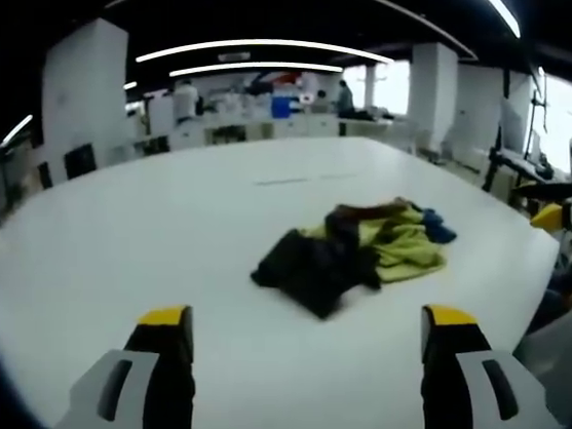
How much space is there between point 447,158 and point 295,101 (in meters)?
4.167

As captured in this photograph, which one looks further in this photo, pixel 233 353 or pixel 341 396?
pixel 233 353

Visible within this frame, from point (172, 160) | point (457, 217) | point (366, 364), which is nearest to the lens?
point (366, 364)

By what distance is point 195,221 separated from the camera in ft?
1.298

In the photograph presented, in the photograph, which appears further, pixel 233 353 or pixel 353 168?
pixel 353 168

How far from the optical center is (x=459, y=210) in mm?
412

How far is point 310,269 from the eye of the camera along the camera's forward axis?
0.238m

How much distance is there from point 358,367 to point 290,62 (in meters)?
6.925

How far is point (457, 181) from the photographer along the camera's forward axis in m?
0.602

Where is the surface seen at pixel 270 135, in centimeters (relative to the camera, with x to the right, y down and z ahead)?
(-19.2, -92.4, 246.0)

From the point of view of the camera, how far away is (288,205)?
442 mm

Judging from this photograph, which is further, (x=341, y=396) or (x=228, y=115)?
(x=228, y=115)

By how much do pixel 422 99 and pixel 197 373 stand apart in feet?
16.006

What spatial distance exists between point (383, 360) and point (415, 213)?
0.227m

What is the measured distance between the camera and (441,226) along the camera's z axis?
305 mm

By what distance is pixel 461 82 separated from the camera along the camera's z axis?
9.110ft

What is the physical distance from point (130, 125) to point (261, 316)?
8.319ft

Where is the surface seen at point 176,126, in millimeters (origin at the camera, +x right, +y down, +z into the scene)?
(-1250, -975, 2089)

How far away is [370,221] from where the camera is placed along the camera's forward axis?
289 mm

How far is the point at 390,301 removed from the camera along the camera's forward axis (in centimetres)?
22.3

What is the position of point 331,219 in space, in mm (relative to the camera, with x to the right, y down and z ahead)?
(62, 6, 298)

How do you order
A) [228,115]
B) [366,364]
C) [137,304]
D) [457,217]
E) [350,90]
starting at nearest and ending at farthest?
[366,364]
[137,304]
[457,217]
[228,115]
[350,90]

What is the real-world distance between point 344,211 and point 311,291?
0.126 m
